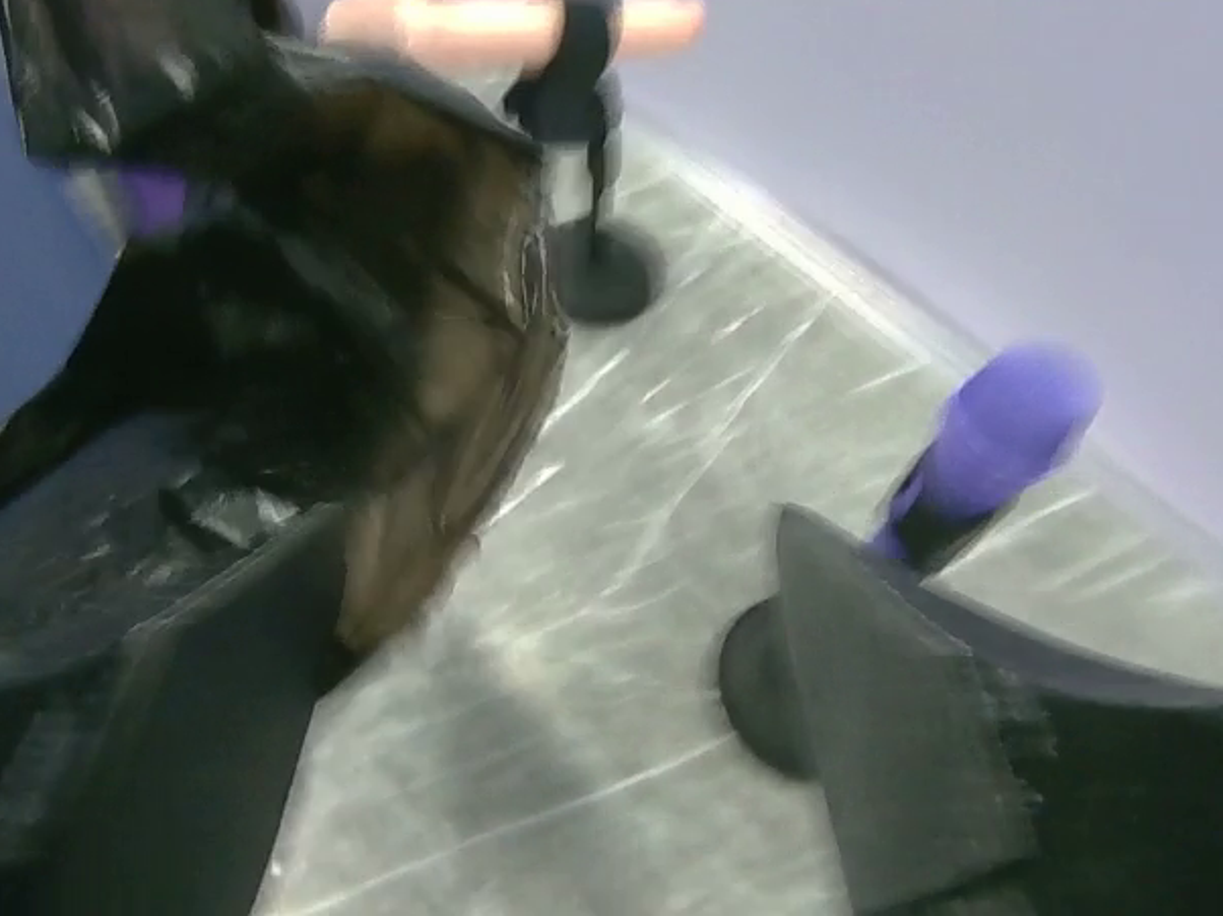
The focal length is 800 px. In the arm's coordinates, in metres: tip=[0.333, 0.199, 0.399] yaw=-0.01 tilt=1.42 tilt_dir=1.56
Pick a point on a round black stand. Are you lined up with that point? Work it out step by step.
Round black stand: at (756, 687)
Going straight down, the gripper lands at: (566, 788)
Offset right in the image: about 0.118 m
Offset up in the image: about 0.058 m
Image right, in the arm's axes = (cos(yaw), sin(yaw)) = (cos(-0.01), sin(-0.01)) = (1.000, -0.010)
Image up, in the arm's axes = (-sin(yaw), cos(yaw)) = (0.010, 1.000)
Move = offset right * image right + offset up * image up = 0.118 * (1.000, -0.010) + 0.058 * (0.010, 1.000) = (0.119, 0.057) m
Target = tip + move = (0.333, 0.199) + (0.119, 0.057) = (0.452, 0.256) m
Distance to move = sqrt(0.119^2 + 0.057^2) = 0.132 m
Lined up (within 0.02 m)? 0.132 >= 0.02, so no
